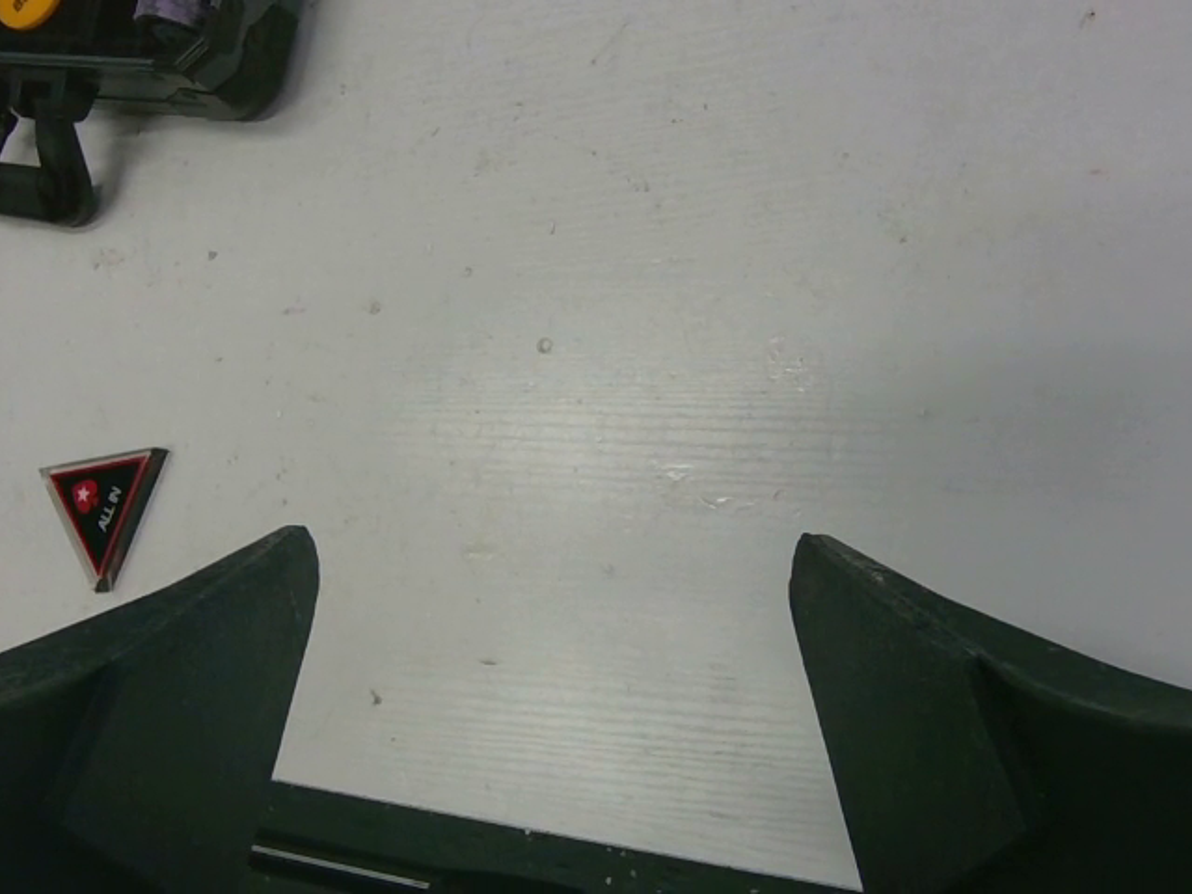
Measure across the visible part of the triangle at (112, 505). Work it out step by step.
True span ≈ 4.9 cm
Endpoints: (103, 457), (123, 561)
Apparent span = sqrt((123 - 103)^2 + (561 - 457)^2) = 106 px
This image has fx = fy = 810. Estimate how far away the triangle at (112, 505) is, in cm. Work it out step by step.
Distance = focal length * true span / apparent span = 810 * 4.9 / 106 = 37.4 cm
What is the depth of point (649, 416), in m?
0.291
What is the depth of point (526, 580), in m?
0.299
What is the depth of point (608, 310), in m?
0.301
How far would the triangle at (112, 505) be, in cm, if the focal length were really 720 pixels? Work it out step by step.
Distance = focal length * true span / apparent span = 720 * 4.9 / 106 = 33.3 cm
